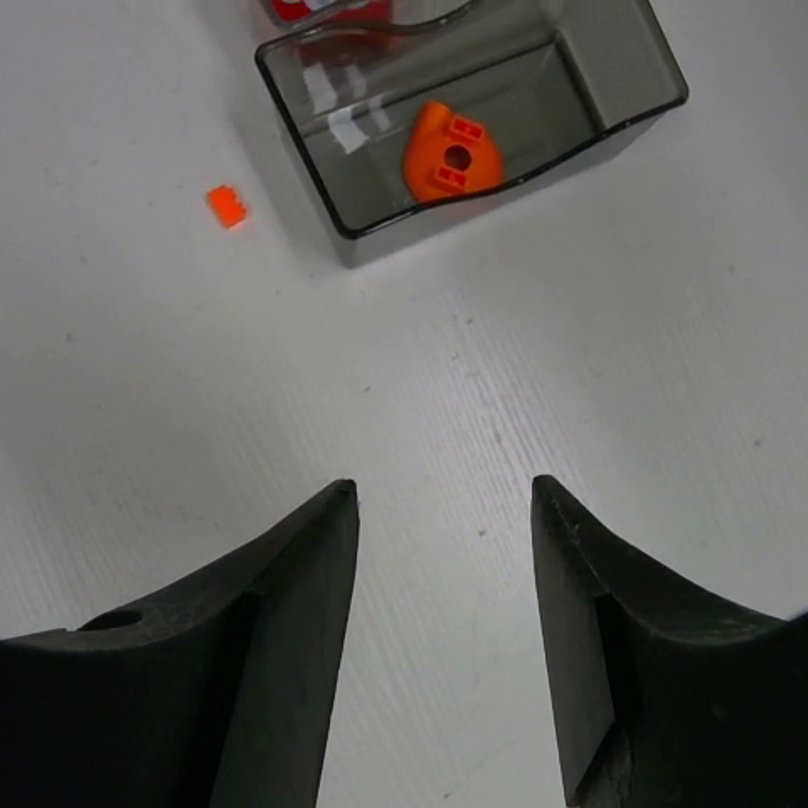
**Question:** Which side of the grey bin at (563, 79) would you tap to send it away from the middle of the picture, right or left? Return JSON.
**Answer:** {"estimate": "left"}

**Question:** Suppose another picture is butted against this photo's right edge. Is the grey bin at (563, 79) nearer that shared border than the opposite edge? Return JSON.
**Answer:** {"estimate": "yes"}

